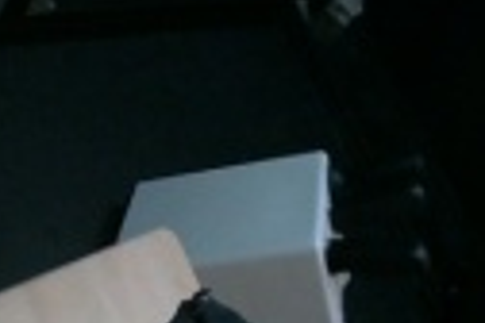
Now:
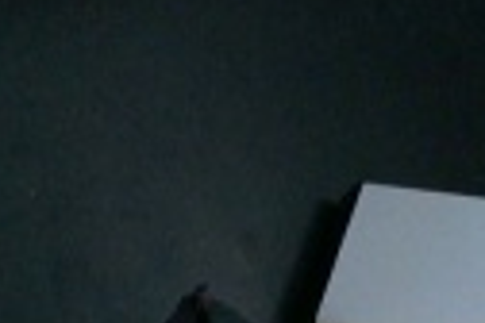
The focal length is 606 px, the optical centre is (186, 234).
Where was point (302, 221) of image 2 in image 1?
[97, 218]
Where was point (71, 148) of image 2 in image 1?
out of view
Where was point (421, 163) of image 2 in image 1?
[192, 174]
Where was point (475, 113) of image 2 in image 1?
[234, 138]
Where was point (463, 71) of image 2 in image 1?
[222, 109]
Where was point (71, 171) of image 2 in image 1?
out of view
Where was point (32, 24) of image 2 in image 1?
out of view
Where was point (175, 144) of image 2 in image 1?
out of view
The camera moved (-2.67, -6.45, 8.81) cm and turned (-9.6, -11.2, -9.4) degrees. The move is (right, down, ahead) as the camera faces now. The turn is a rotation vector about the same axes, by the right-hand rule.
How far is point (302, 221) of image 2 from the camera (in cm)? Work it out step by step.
Match in image 1: (97, 218)
Lens distortion: small
Corrected for the turn = (97, 218) rotated by (9.6, 11.2, 9.4) degrees = (228, 111)
Shift in y = 111 - 221 = -110 px
Pixels from centre = 111 - 234 = -123 px
Depth = (focal length * move down - pixels from centre * move ahead) / shift = (606 * (-6.45) - (-123) * 8.81) / (-110) = (-3908.7 - (-1083.63)) / (-110) = -2825.07 / (-110) = 25.7 cm
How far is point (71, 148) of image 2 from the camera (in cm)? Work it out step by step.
Match in image 1: out of view, so can't triangulate
Estimated depth: about 21.4 cm
